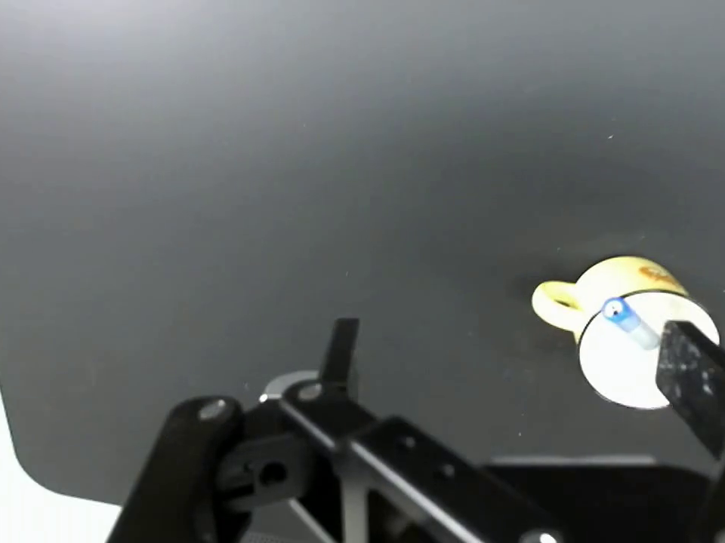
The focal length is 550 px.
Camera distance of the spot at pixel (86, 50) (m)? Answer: 0.469 m.
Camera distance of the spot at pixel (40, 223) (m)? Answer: 0.541 m.
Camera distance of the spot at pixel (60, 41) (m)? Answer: 0.471 m.
